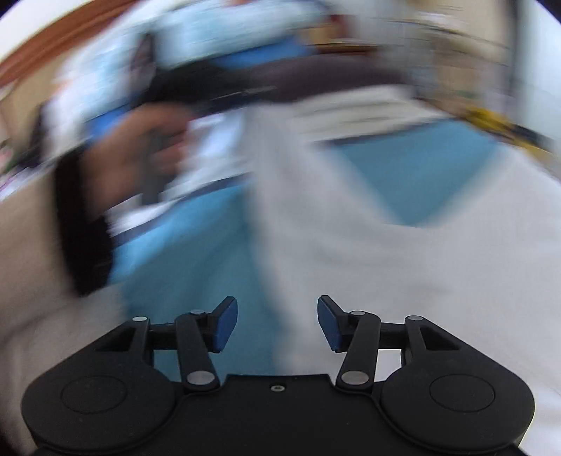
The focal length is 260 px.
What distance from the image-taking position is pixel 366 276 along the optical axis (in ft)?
0.788

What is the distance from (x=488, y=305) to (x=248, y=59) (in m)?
0.766

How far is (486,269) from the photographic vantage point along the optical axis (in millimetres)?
210

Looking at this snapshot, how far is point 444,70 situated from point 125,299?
1641 mm

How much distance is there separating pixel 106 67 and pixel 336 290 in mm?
766

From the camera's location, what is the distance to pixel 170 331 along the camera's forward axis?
0.272ft

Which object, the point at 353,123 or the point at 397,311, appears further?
the point at 353,123

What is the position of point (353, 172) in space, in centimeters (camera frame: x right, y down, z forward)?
(11.8, -10.9, 38.2)

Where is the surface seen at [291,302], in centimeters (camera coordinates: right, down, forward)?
(1.4, 5.6, 24.0)

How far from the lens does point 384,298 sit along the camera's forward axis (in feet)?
0.706

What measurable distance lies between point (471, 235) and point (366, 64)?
41.7 centimetres

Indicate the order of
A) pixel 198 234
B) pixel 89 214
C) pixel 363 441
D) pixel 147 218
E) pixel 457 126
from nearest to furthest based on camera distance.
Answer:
1. pixel 363 441
2. pixel 89 214
3. pixel 198 234
4. pixel 147 218
5. pixel 457 126

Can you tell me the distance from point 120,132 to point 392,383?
26.4 cm

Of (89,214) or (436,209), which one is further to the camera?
(436,209)

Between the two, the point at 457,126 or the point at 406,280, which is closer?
the point at 406,280

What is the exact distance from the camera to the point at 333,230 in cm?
29.4

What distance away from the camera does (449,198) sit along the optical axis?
31.2cm

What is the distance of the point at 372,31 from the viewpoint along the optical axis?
125.9 cm

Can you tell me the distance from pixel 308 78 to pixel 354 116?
141 millimetres

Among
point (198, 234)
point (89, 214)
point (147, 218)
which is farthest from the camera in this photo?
point (147, 218)

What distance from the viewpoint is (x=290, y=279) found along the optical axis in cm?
25.9

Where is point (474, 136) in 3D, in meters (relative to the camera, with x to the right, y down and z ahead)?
(0.460, -0.248, 0.437)

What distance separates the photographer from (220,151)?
0.462m
